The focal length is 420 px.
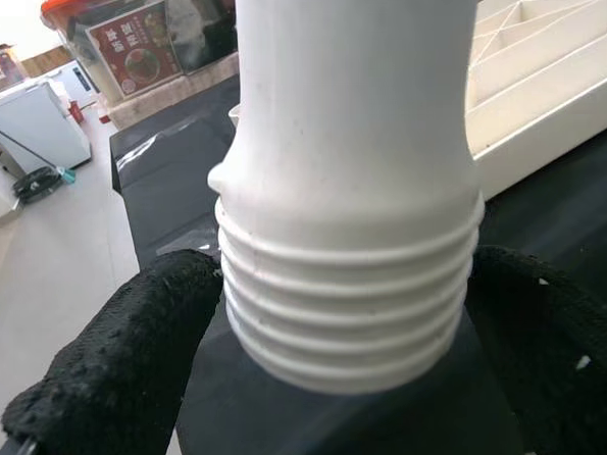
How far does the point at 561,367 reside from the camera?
65mm

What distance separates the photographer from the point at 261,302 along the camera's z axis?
0.240 ft

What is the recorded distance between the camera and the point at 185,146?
0.587 m

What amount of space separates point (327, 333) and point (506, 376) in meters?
0.037

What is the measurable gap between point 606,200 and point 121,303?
25.8 cm

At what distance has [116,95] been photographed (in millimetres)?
1061

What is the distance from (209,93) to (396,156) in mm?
804

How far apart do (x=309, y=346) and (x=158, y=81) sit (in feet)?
3.745

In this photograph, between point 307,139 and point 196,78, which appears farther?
point 196,78

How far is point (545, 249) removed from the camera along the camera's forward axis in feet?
0.712

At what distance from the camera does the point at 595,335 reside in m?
0.062

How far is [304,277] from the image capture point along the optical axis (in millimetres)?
68

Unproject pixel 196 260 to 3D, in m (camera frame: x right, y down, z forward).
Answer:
(-0.023, 0.007, 0.088)

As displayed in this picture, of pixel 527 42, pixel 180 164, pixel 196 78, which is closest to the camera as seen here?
pixel 527 42

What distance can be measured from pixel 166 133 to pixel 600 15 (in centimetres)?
57.8

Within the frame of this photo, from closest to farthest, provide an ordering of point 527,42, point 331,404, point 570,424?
point 570,424
point 331,404
point 527,42

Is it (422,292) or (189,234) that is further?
(189,234)

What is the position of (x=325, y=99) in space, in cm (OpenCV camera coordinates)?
(0.3, -1.9, 6.2)

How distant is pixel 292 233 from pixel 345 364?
0.026 metres

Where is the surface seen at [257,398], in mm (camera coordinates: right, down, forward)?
(-22, 83, 201)

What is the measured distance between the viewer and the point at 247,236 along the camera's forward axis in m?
0.071

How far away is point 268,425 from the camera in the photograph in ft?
0.612

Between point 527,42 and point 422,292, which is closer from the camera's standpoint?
point 422,292
